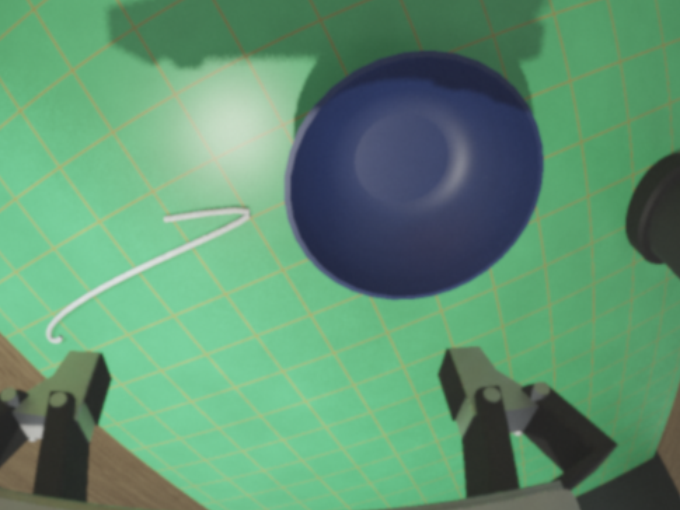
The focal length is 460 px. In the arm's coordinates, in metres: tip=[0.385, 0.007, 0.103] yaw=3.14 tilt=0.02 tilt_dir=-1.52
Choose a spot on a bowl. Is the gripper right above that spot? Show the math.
Bowl: pixel (414, 175)
Going straight down, the gripper lands at: (272, 155)
Gap right in the picture ≈ 0.082 m
Gap up in the picture ≈ -0.010 m
Picture right, in the arm's axes = (cos(yaw), sin(yaw)) = (cos(3.14), sin(3.14)) = (-1.000, 0.002)
Picture up, in the arm's axes = (-sin(yaw), cos(yaw)) = (-0.002, -1.000)
Move = gap right · picture right + gap up · picture up = 0.082 · (-1.000, 0.002) + (-0.010) · (-0.002, -1.000) = (-0.082, 0.010) m
Target = tip + move = (0.385, 0.007) + (-0.082, 0.010) = (0.303, 0.017) m
Distance to move = √((-0.082)² + 0.010²) = 0.083 m
Lined up (within 0.02 m)? 0.083 ≥ 0.02, so no
